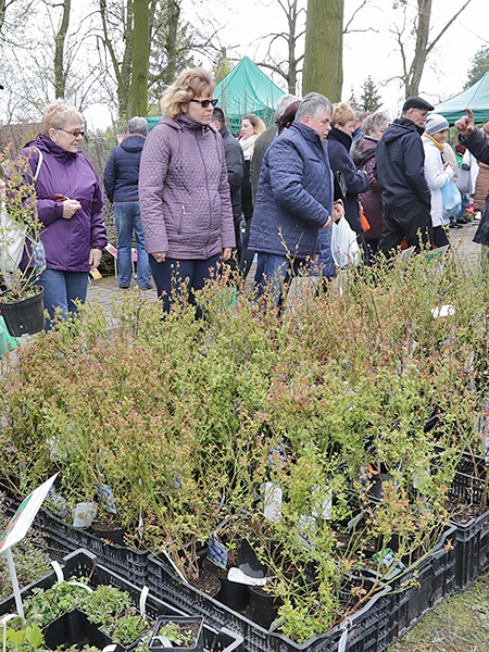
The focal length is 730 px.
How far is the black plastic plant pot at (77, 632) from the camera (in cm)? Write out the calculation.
Edge pixels: (44, 640), (110, 639)
True size ≈ 20.0 cm
Size in pixels = √((110 − 44)² + (640 − 639)²) = 66 px
Depth = focal length × true size / size in pixels = 730 × 20.0 / 66 = 221.2 cm
